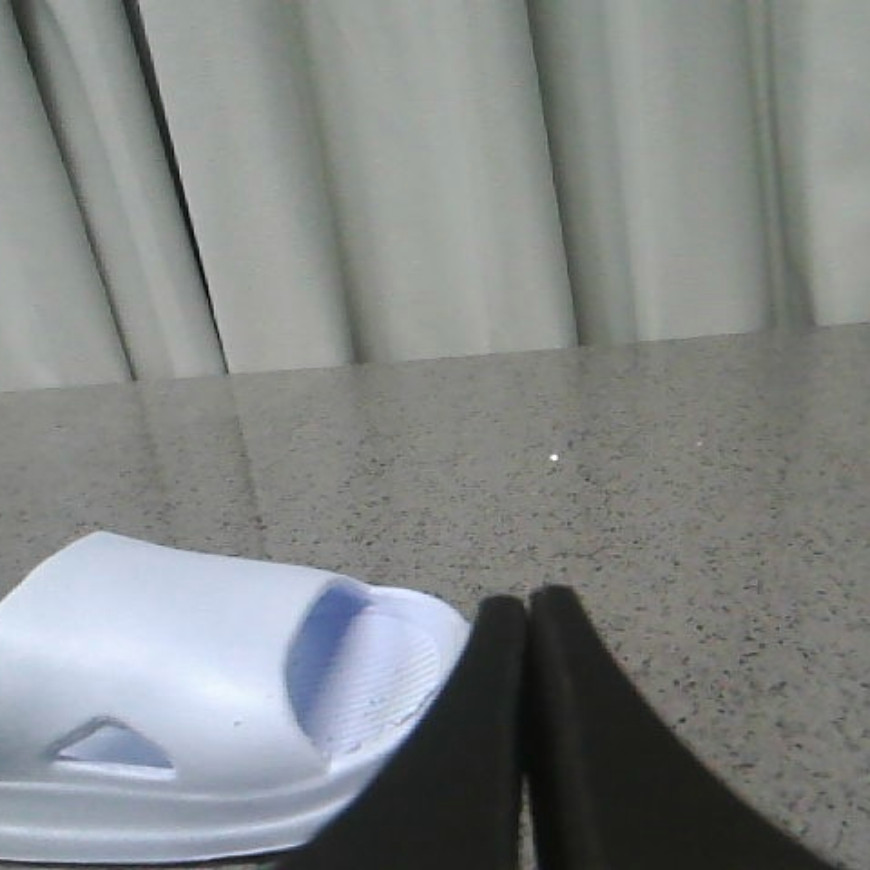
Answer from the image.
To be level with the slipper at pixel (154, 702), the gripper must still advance 0.085 metres.
